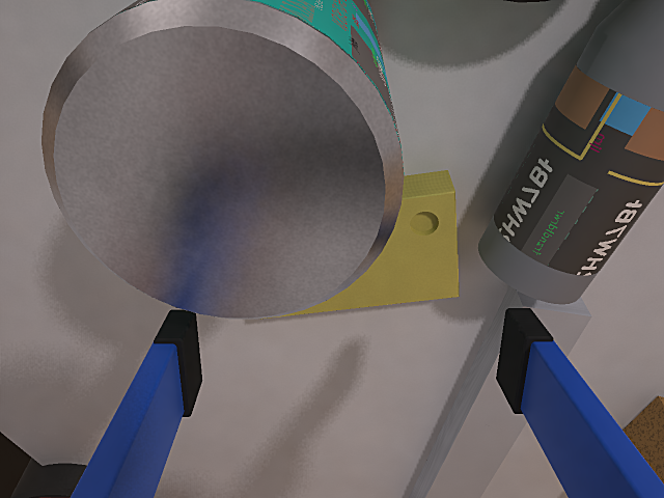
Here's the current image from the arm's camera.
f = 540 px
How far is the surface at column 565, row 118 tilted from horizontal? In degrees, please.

76

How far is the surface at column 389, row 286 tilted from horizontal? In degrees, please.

0

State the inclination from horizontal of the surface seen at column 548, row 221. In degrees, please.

39

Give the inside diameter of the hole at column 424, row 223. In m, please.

0.01

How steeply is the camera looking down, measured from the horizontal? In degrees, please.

55

